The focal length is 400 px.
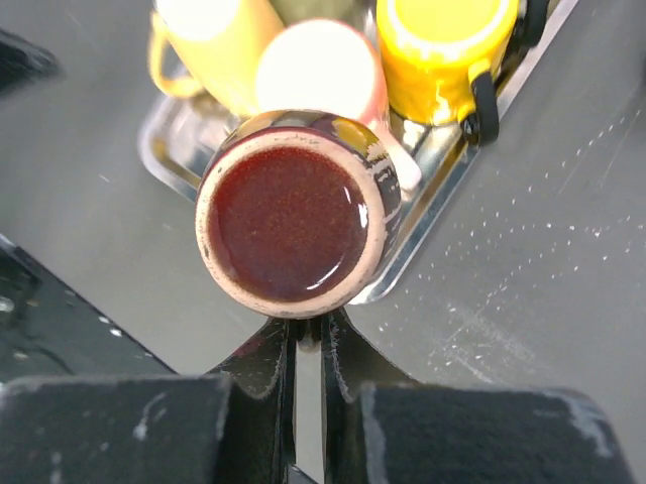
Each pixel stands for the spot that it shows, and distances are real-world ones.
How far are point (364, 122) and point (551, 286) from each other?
186 millimetres

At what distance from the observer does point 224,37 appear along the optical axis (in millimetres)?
246

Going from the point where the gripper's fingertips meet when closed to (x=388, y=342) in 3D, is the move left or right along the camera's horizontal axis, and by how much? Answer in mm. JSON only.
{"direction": "right", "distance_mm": 55}

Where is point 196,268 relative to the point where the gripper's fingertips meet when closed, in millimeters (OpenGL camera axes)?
(-108, 0, -199)

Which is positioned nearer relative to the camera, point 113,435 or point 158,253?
point 113,435

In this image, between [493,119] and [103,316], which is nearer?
[493,119]

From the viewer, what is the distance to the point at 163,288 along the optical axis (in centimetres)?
35.3

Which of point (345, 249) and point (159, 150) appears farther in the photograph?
point (159, 150)

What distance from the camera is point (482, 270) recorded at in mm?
301

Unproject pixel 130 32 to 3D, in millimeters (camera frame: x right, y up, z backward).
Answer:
(-183, 203, -373)

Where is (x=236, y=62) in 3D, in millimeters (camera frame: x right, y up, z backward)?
(-58, 123, -263)

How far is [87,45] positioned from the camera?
1.253 feet

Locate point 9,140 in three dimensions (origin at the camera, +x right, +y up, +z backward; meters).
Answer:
(-0.317, 0.106, -0.395)

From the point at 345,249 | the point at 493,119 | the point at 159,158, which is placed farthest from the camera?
the point at 159,158

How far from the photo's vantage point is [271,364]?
8.1 cm

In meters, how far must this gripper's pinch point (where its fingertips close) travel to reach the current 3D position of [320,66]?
0.158

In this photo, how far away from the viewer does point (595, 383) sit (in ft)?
0.926

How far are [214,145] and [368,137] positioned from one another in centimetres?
28.5

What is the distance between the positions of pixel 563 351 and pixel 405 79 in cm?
22.5

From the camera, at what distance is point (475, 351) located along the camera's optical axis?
29.9 centimetres

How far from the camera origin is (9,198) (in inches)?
15.42

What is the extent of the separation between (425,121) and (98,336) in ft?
1.122

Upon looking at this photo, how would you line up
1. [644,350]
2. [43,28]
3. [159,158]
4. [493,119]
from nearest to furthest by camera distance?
[493,119]
[644,350]
[159,158]
[43,28]

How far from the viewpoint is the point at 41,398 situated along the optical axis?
33mm

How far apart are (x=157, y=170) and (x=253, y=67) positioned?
138 mm

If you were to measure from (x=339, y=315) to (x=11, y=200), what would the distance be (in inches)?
16.76

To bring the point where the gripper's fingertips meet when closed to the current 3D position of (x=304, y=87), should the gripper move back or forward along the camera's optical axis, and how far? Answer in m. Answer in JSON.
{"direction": "forward", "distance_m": 0.092}
